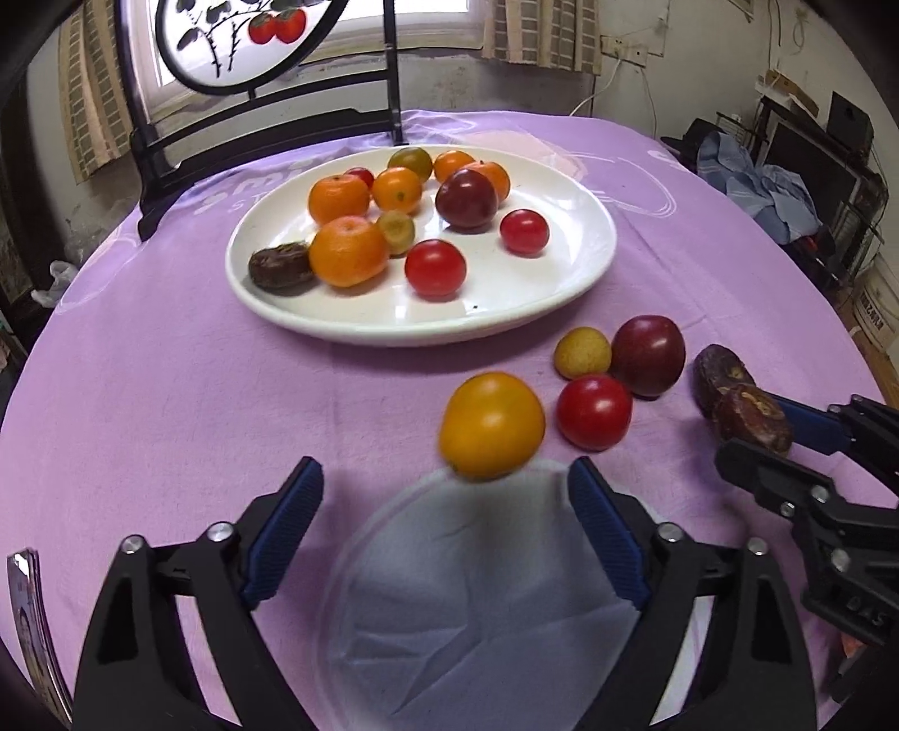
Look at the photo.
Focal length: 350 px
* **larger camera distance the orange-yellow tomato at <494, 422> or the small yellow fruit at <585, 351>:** The small yellow fruit
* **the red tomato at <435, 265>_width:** 1.2 inches
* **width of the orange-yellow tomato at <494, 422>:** 1.5 inches
